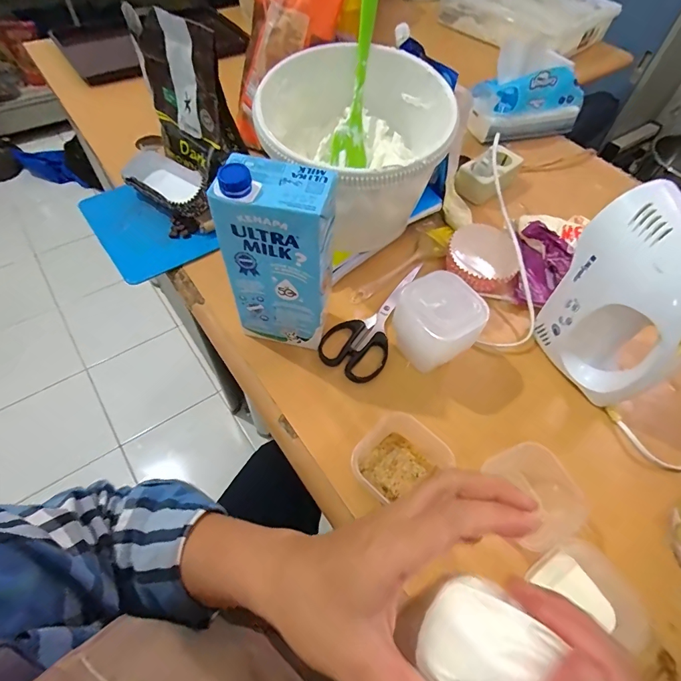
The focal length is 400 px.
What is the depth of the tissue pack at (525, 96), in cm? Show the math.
Opposite edges: (471, 91), (583, 91)
Physical span ≈ 19.7 cm
Apparent span = 583 − 471 = 112 px
Distance from the camera = focal length × physical span ÷ apparent span = 400 × 19.7 ÷ 112 = 70.4 cm
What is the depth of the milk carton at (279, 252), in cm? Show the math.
Opposite edges: (271, 159), (271, 340)
Physical span ≈ 17.8 cm
Apparent span = 340 − 159 = 181 px
Distance from the camera = focal length × physical span ÷ apparent span = 400 × 17.8 ÷ 181 = 39.3 cm
